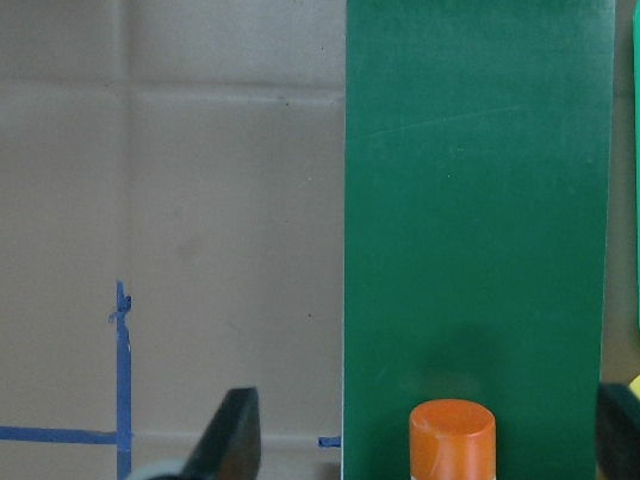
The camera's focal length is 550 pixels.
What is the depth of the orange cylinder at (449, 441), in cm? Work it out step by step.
Real size ≈ 4.4 cm
Edge pixels: (410, 441), (495, 441)
Size in pixels = 495 - 410 = 85 px
Distance from the camera = focal length × real size / size in pixels = 550 × 4.4 / 85 = 28.5 cm
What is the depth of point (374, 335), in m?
0.312
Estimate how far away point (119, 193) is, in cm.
37.9
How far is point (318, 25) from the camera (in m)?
0.372
